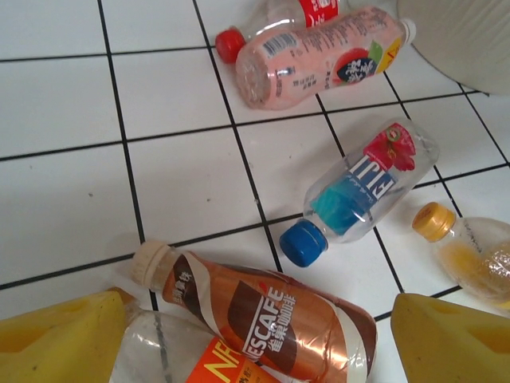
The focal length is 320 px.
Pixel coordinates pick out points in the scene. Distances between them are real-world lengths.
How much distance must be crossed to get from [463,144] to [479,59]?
0.100 meters

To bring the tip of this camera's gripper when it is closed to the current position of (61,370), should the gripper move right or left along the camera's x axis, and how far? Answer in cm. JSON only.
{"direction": "left", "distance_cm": 4.2}

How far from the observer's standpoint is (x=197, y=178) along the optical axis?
0.898 feet

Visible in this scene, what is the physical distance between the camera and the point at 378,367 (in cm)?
24.3

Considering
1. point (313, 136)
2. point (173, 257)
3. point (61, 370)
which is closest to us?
point (61, 370)

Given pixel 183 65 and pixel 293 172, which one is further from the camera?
pixel 183 65

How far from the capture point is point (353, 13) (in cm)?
30.7

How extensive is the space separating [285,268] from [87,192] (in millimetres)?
170

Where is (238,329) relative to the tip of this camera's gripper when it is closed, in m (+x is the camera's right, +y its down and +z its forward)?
(-0.011, 0.048, 0.097)

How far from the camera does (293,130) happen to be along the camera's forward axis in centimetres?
31.3

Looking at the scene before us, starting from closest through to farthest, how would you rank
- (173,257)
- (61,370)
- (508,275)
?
(61,370) < (173,257) < (508,275)

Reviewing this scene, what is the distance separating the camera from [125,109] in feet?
0.936

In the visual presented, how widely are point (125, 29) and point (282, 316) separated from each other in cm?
31.2

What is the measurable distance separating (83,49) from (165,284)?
24.5 cm

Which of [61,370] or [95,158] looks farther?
[95,158]

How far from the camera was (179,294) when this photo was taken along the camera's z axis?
20.4 cm

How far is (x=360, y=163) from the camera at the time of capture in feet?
0.806

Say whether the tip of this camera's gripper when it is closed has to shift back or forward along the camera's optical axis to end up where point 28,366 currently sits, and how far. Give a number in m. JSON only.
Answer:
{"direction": "back", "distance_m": 0.036}

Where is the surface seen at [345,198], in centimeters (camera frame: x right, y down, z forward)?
(6.8, 0.4, 23.2)

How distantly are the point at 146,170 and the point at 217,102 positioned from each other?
3.87 inches

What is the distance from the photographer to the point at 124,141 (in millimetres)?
273

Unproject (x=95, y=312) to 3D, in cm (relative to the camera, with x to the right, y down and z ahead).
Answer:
(-4.0, 3.0, 7.9)

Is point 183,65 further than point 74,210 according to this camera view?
Yes

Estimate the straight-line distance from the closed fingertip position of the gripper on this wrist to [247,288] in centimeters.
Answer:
10.7

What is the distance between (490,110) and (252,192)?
1.077 ft

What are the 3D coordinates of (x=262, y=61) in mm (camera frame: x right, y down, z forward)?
(7, -109, 260)

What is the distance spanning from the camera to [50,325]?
0.071 m
